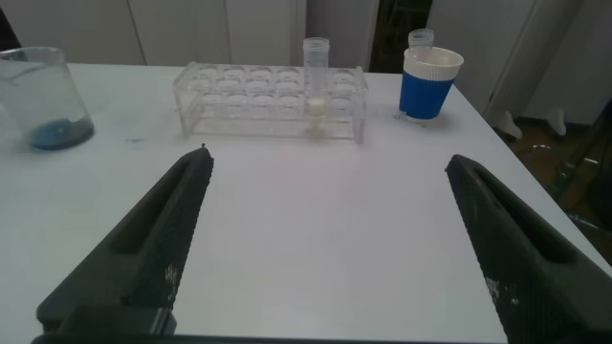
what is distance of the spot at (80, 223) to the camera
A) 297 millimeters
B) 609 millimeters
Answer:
A
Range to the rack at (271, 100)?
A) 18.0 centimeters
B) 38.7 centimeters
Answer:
B
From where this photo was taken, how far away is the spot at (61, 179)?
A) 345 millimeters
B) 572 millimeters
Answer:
A
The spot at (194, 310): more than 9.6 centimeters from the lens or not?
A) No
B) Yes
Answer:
B
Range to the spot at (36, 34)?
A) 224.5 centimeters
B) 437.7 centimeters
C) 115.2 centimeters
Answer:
C
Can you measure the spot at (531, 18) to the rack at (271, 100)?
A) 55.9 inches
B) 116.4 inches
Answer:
A
